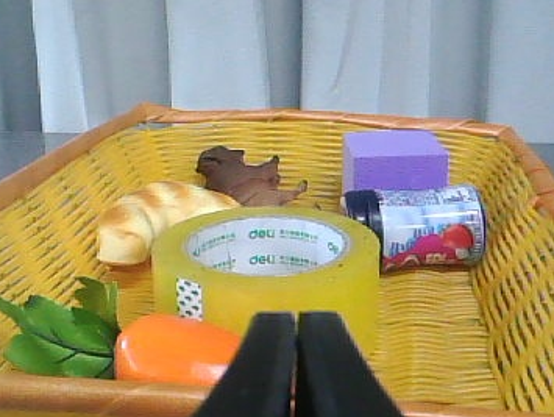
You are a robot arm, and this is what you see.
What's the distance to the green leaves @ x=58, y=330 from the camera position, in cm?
The camera is 32.4 centimeters from the green leaves @ x=58, y=330.
